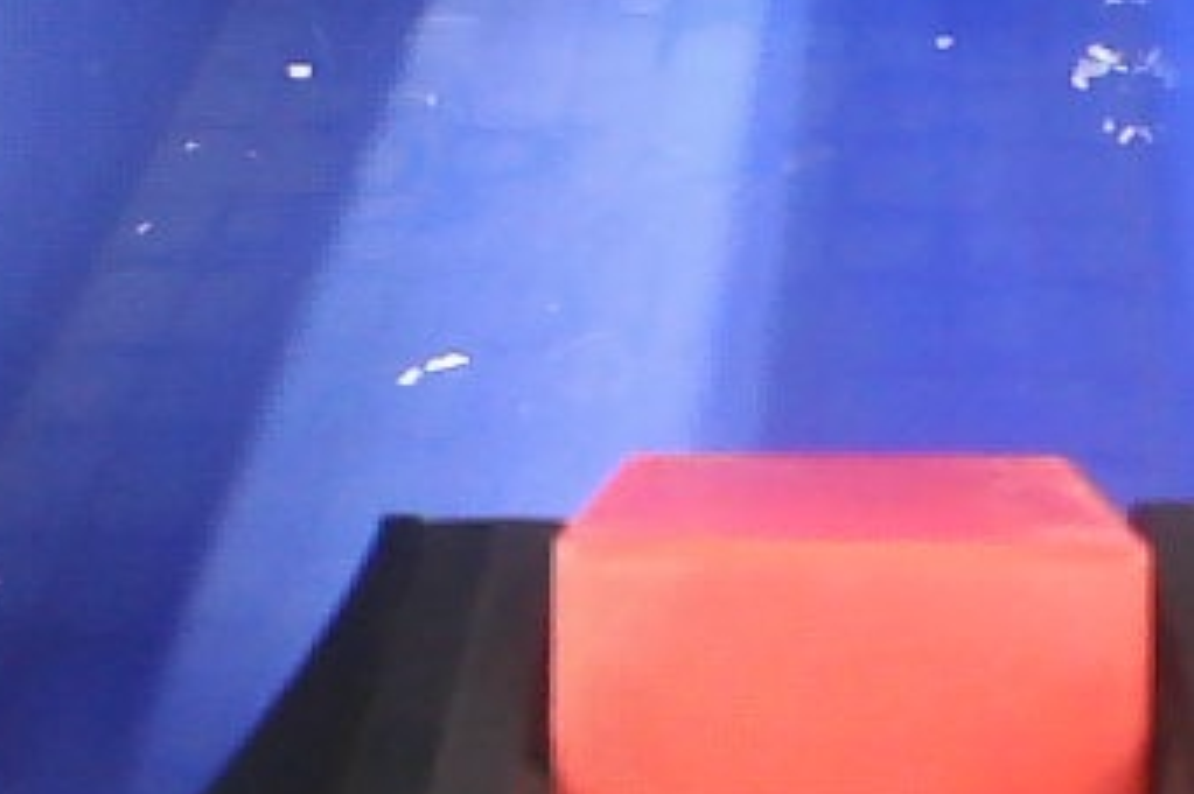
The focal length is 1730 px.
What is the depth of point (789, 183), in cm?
53.2
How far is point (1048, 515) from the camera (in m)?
0.104
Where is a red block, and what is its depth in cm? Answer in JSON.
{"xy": [856, 687], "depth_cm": 9.4}
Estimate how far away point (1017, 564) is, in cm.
9.4
